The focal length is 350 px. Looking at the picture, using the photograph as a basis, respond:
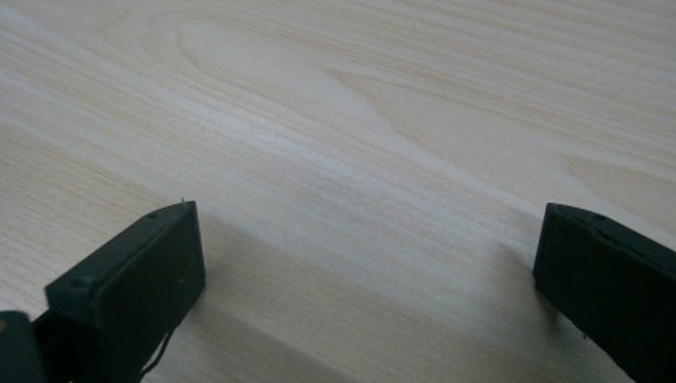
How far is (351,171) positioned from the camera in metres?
0.11

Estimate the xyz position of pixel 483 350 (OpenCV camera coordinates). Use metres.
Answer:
(0.038, 0.042, 0.090)

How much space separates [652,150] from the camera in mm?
117

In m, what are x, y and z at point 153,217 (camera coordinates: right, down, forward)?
(-0.038, 0.006, 0.072)

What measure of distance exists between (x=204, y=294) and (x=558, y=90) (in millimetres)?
142

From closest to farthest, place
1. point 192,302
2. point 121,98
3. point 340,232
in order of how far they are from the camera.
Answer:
1. point 192,302
2. point 340,232
3. point 121,98

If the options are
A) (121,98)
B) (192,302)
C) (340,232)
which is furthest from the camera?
(121,98)

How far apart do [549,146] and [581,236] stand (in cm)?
5.7

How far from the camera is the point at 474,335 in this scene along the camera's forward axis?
0.300ft

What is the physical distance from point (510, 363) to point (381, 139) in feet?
0.25

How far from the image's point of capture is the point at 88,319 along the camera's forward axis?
0.168 ft

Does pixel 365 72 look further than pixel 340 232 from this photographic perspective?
Yes

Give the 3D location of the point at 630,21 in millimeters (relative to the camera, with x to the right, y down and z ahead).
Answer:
(125, -72, 147)

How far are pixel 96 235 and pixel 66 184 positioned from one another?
0.02m

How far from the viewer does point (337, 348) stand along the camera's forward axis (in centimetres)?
9.0

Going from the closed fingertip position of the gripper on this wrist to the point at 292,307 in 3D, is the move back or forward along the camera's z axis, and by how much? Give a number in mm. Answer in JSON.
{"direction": "back", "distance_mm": 18}

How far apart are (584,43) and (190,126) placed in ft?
0.52

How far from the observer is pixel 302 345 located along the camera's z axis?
90 millimetres

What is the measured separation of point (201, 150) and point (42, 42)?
92mm

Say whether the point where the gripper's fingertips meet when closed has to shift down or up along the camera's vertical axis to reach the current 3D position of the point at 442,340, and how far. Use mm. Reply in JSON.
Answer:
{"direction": "down", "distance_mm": 33}

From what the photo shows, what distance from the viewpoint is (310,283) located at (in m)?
0.10

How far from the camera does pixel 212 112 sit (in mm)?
125

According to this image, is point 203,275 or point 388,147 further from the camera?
point 388,147

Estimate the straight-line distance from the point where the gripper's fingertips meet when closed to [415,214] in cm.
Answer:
1.6

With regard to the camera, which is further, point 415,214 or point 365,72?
point 365,72

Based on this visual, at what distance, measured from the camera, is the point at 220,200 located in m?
0.11

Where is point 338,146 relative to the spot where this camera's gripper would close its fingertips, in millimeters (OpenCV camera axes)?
(-8, -22, 6)
